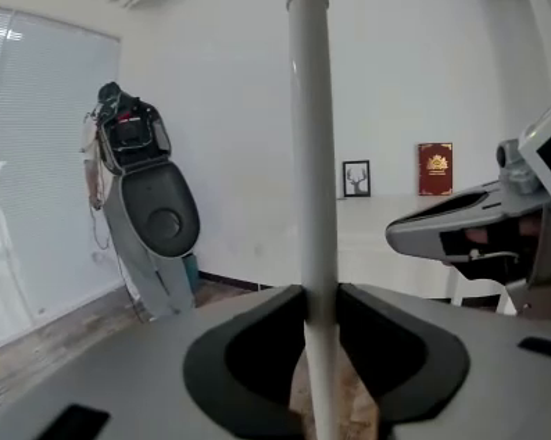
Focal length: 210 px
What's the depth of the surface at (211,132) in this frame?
147.2 centimetres
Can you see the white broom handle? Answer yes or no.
yes
